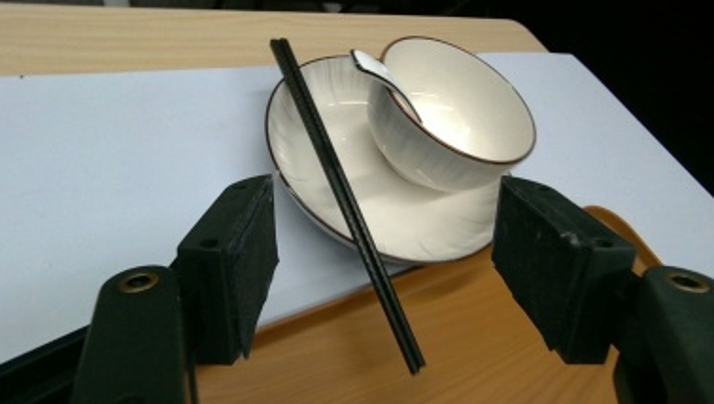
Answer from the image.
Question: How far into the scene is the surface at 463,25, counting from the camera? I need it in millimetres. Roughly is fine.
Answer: roughly 521 millimetres

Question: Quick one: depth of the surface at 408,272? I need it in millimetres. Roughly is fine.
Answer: roughly 247 millimetres

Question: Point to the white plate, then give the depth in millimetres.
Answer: 390,218, 272 millimetres

